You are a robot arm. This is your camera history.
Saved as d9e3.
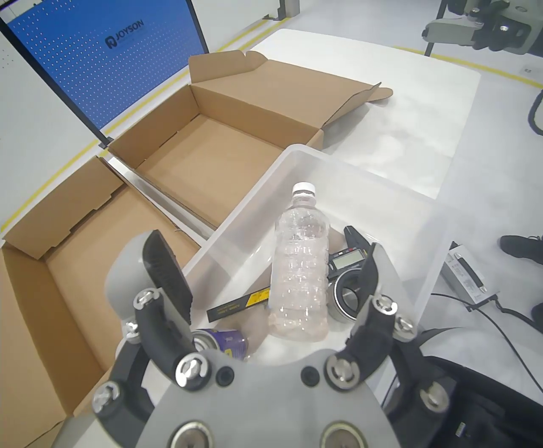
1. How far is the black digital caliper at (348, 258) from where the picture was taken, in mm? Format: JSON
{"value_mm": 263}
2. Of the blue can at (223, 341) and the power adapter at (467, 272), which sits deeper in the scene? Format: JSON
{"value": "power adapter"}
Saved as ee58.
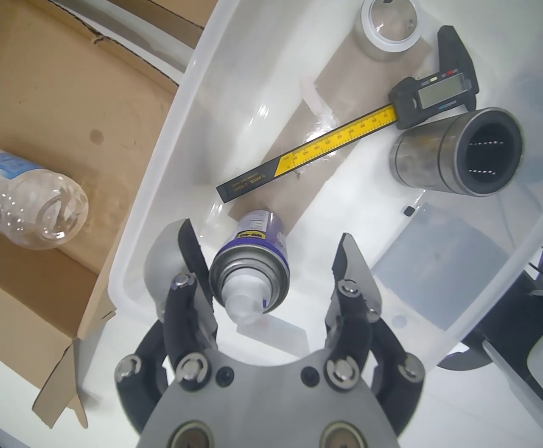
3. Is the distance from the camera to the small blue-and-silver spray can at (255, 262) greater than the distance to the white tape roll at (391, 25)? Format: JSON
{"value": false}
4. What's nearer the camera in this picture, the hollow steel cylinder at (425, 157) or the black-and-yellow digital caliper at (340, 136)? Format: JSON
{"value": "hollow steel cylinder"}
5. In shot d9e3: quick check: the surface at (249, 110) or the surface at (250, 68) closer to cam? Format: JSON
{"value": "surface at (249, 110)"}
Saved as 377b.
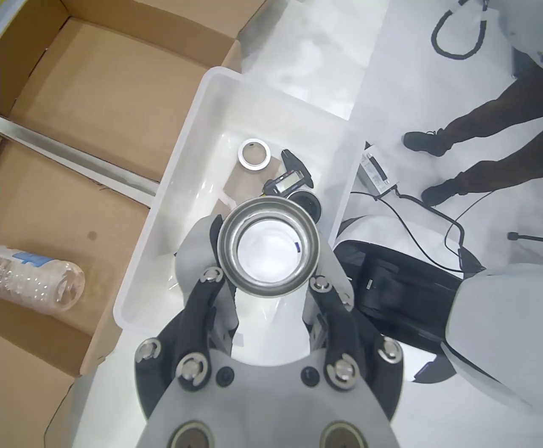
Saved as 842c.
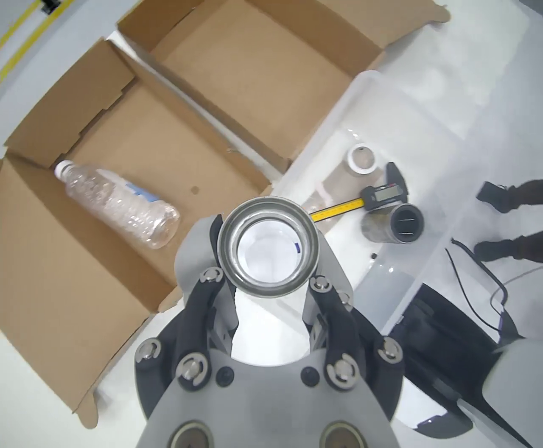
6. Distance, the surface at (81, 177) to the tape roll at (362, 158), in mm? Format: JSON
{"value_mm": 400}
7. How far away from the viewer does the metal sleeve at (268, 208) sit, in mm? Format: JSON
{"value_mm": 103}
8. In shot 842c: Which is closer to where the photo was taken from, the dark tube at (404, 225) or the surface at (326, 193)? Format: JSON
{"value": "dark tube at (404, 225)"}
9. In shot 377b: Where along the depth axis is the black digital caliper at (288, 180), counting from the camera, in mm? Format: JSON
{"value_mm": 306}
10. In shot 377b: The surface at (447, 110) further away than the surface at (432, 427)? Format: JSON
{"value": true}
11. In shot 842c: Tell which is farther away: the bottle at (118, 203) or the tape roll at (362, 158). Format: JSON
{"value": "tape roll"}
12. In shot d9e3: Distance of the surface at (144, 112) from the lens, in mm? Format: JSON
{"value_mm": 1981}
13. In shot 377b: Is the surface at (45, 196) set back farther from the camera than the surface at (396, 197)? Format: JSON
{"value": false}
